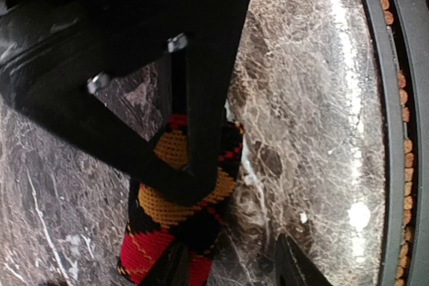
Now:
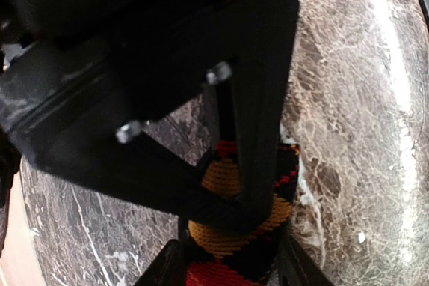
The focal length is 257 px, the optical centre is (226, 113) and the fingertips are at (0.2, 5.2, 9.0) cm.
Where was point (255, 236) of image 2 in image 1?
[200, 207]
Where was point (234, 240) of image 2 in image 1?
[180, 210]
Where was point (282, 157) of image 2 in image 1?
[226, 133]
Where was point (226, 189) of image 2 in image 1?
[174, 159]
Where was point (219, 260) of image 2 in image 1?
[165, 229]
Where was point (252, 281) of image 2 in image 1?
[196, 254]
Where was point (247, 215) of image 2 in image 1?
[193, 184]
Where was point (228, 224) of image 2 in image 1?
[176, 191]
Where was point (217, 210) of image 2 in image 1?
[166, 175]
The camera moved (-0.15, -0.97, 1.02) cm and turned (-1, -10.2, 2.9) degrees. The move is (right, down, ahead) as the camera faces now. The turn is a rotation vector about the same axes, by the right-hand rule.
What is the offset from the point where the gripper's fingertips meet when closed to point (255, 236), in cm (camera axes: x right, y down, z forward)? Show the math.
In image 1: (200, 207)
Lens distortion: too large to triangulate
Depth by eye ≈ 8.6 cm
Right of the camera ≈ 1.1 cm
Down from the camera ≈ 4.5 cm
Offset = (right, down, depth) - fingertips = (1.1, 4.5, 8.6) - (0.2, 5.2, 9.0) = (0.9, -0.7, -0.4) cm
If I closed now, would that point be between the fingertips? yes
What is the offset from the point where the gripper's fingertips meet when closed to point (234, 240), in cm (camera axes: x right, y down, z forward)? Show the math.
In image 1: (180, 210)
Lens distortion: too large to triangulate
Depth by eye ≈ 8.4 cm
Right of the camera ≈ 0.3 cm
Down from the camera ≈ 4.5 cm
Offset = (right, down, depth) - fingertips = (0.3, 4.5, 8.4) - (0.2, 5.2, 9.0) = (0.1, -0.7, -0.6) cm
If I closed now, would that point be between the fingertips? yes
